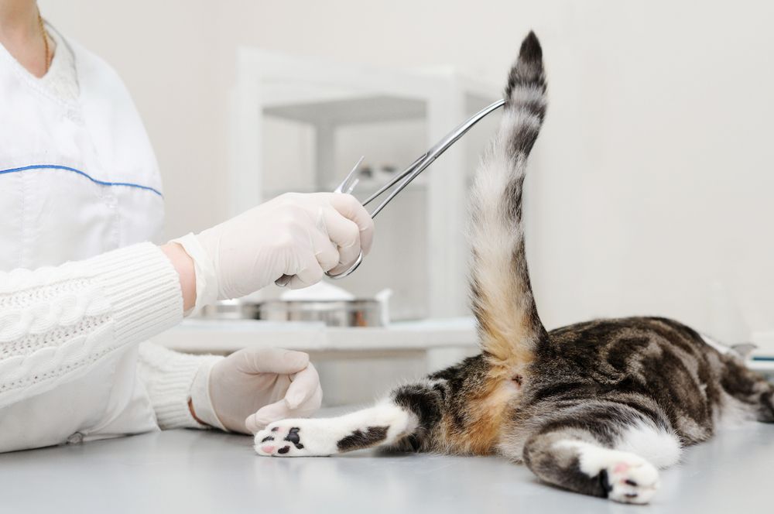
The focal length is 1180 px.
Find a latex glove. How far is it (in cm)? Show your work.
Location: (279, 244)
Opposite edges: (196, 268), (371, 219)
Span in the image = √((371 - 196)² + (268 - 219)²) = 182 px
Physical span ≈ 15.4 cm
Distance from the camera = focal length · physical span / span in the image = 1180 · 15.4 / 182 = 99.8 cm
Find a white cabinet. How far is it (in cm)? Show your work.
Location: (388, 134)
Opposite edges: (240, 50), (467, 252)
Span in the image = √((467 - 240)² + (252 - 50)²) = 304 px
Physical span ≈ 56.3 cm
Distance from the camera = focal length · physical span / span in the image = 1180 · 56.3 / 304 = 218.5 cm
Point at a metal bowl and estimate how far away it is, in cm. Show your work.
Location: (323, 312)
Opposite edges: (242, 309), (388, 315)
Span in the image = √((388 - 242)² + (315 - 309)²) = 146 px
Physical span ≈ 21.5 cm
Distance from the camera = focal length · physical span / span in the image = 1180 · 21.5 / 146 = 173.8 cm
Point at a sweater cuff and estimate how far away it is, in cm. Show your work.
Location: (139, 291)
Opposite edges: (121, 248), (158, 333)
Span in the image = √((158 - 121)² + (333 - 248)²) = 93 px
Physical span ≈ 7.4 cm
Distance from the camera = focal length · physical span / span in the image = 1180 · 7.4 / 93 = 93.9 cm
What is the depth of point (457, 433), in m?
1.030
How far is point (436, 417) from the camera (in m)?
1.046
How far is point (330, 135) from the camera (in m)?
2.371
